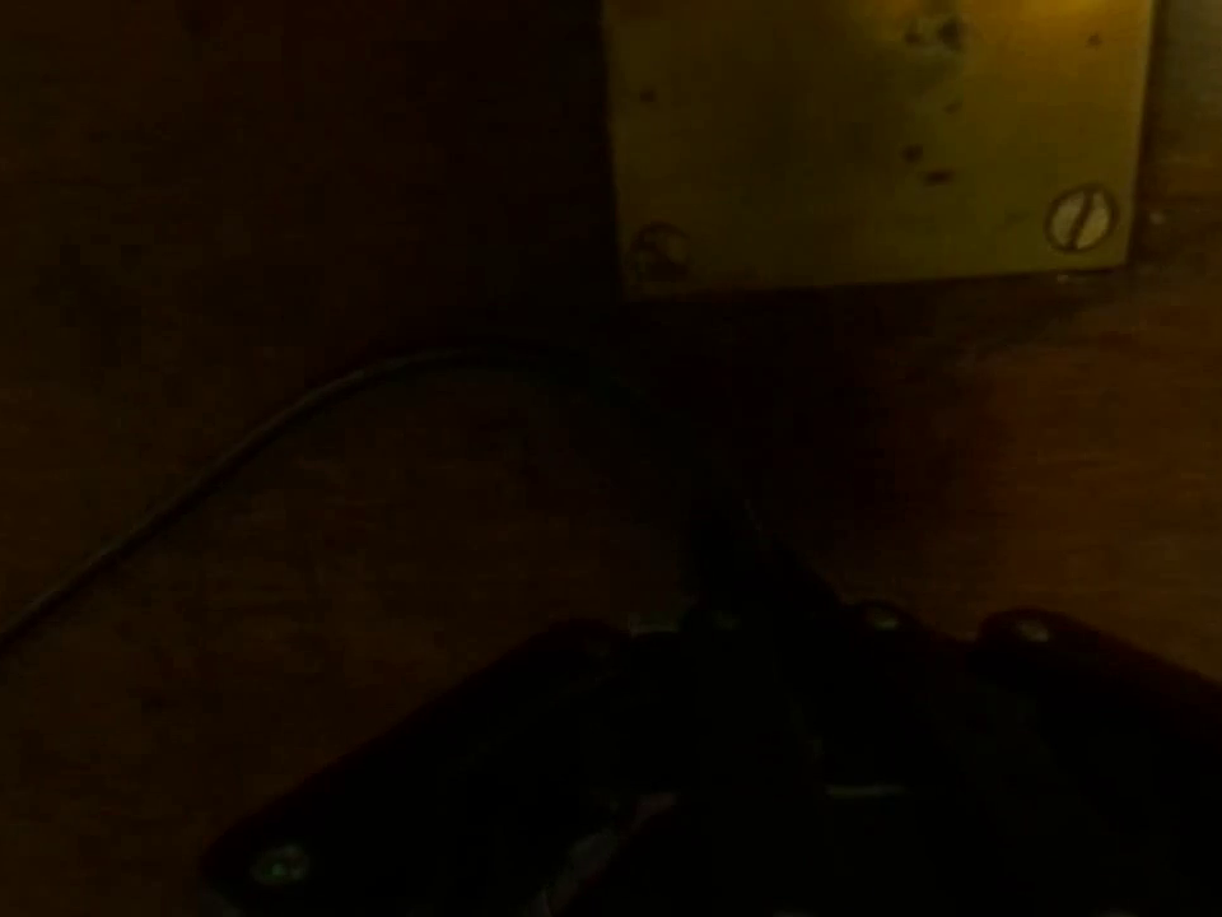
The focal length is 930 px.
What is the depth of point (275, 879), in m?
0.083
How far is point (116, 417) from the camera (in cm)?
17.4
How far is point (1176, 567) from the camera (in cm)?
16.0
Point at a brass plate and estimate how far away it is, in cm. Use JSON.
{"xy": [873, 150], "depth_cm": 14.2}
